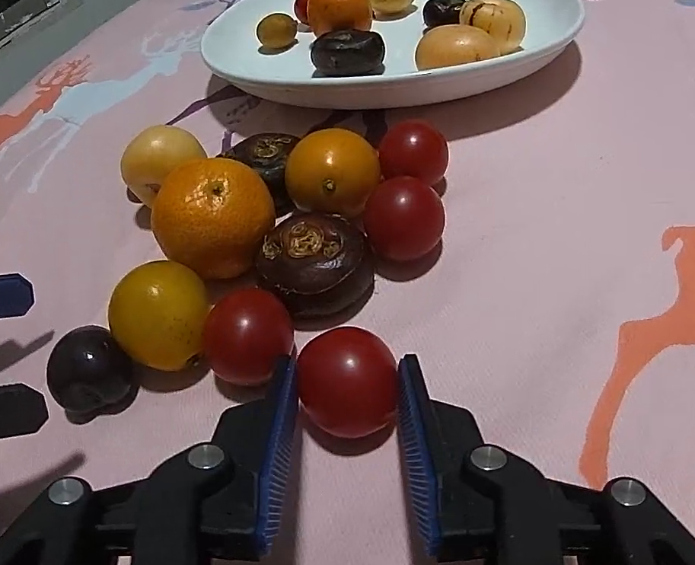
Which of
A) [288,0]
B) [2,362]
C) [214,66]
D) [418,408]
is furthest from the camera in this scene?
[288,0]

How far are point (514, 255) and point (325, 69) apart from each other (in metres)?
0.154

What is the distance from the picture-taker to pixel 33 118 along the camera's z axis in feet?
1.118

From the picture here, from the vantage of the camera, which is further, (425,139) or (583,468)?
(425,139)

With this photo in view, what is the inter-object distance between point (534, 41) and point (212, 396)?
0.267 m

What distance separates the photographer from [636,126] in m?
0.197

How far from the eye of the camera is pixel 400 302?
6.28 inches

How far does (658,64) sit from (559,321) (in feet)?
0.742

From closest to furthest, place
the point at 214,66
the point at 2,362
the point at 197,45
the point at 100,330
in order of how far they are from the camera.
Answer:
1. the point at 100,330
2. the point at 2,362
3. the point at 214,66
4. the point at 197,45

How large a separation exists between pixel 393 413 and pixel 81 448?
110 millimetres

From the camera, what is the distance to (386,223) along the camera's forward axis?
0.157m

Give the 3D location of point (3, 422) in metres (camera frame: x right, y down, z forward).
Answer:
(-0.102, 0.043, 0.107)

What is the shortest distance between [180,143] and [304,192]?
6.9 centimetres

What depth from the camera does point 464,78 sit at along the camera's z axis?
19.0 centimetres

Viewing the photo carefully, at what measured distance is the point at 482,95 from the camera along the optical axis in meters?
0.233

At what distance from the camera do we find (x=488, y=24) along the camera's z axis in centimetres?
22.1

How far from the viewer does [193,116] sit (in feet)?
0.909

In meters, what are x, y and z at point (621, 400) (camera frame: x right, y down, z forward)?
(0.081, 0.036, 0.119)

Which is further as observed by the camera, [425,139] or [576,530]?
[425,139]

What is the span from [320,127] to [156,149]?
3.48 inches

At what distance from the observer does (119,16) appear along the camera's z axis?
19.89 inches

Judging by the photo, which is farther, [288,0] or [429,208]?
[288,0]

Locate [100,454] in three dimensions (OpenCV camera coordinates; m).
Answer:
(-0.085, 0.061, 0.138)
